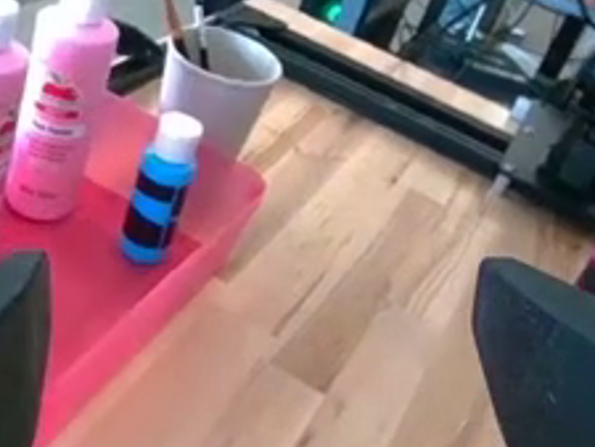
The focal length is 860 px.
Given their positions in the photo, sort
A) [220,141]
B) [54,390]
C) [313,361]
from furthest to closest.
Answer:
[220,141]
[313,361]
[54,390]

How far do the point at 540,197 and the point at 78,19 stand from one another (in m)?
0.483

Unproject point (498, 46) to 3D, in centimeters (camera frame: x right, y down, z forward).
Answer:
(70.6, -63.7, 313.2)

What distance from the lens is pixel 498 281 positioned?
0.104 m

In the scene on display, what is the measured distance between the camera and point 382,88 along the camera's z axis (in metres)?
0.881

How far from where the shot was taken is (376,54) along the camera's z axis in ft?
3.186

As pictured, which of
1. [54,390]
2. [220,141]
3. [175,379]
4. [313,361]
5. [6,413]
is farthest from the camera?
[220,141]

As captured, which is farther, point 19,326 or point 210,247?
point 210,247

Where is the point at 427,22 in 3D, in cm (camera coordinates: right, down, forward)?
(41.2, -65.6, 281.9)

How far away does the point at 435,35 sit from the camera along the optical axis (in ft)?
9.256

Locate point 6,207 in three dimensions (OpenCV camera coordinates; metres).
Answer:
(-0.194, -0.010, 0.552)

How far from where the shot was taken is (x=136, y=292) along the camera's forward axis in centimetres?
53.3

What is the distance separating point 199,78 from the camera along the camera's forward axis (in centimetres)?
56.4

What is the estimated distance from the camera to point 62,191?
543 mm

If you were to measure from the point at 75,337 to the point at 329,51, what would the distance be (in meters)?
0.512

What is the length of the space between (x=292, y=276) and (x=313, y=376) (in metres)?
0.093

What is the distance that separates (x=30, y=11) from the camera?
9.024ft

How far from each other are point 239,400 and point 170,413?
4.3cm

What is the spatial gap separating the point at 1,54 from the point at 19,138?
101mm

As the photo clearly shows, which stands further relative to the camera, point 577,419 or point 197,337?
point 197,337

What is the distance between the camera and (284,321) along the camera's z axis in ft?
1.836

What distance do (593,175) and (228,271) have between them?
0.384 metres

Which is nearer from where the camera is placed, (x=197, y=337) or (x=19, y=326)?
(x=19, y=326)
